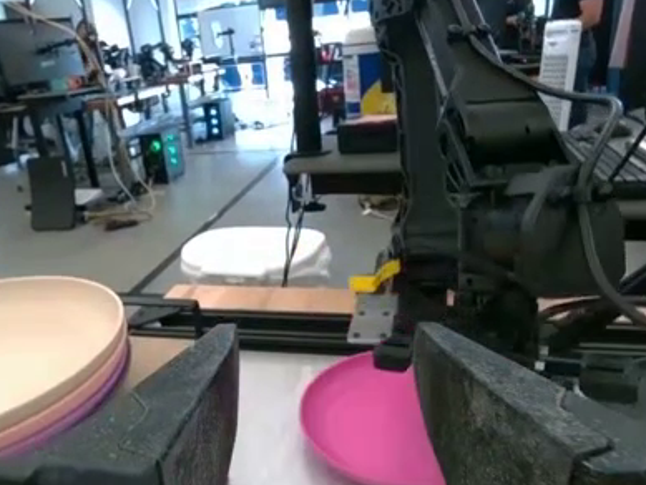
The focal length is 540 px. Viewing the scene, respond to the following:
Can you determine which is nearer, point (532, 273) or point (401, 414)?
point (532, 273)

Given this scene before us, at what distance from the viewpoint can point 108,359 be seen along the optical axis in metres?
0.297

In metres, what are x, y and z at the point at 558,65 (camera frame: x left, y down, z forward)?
(-1.176, -0.887, 2.828)

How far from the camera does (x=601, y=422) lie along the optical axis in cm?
6.7

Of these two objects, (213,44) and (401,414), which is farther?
(213,44)

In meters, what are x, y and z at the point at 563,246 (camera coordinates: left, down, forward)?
(-0.135, 0.003, 0.315)

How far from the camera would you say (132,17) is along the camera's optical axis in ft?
15.335

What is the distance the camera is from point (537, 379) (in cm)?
8.0

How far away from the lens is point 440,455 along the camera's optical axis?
0.305 feet

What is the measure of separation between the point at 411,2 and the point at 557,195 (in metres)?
0.270

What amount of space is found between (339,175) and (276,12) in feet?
14.173

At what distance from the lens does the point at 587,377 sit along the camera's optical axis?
36.2cm

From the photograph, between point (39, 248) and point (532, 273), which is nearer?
point (532, 273)

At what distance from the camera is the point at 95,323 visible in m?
0.331

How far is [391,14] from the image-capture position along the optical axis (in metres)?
0.538

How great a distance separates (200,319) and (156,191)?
374.3cm

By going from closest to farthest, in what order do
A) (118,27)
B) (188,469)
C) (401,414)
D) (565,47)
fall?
(188,469) < (401,414) < (565,47) < (118,27)

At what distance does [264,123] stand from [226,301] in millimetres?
4558

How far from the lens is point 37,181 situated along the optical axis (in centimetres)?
346.1

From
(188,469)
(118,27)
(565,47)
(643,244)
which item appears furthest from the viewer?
(118,27)

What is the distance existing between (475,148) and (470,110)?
0.029 meters

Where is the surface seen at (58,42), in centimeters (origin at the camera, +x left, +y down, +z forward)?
(181.7, -137.5, 358.0)

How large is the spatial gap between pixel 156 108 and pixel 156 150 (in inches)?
26.95
